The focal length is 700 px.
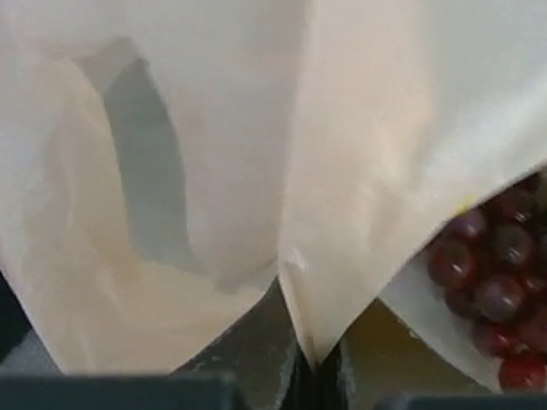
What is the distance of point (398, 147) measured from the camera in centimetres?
9.3

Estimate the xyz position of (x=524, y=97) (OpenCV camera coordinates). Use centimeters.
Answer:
(3.4, -1.4, 9.0)

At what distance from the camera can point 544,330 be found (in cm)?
27.5

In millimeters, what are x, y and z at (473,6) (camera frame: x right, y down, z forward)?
(27, -27, 92)

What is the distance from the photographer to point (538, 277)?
284 mm

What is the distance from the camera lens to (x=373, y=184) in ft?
0.306

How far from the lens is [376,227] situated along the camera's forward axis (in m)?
0.093

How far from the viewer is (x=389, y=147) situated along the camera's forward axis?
0.093m

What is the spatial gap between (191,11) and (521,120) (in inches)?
2.78

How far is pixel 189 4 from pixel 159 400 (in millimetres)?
111

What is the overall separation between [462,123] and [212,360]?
0.145 feet

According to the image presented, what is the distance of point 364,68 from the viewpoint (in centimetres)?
9.6

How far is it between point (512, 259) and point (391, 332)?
0.202m

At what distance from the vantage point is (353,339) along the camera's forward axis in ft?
0.307

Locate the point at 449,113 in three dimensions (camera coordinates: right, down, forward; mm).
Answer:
(24, -12, 92)

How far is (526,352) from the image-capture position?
29.0 cm
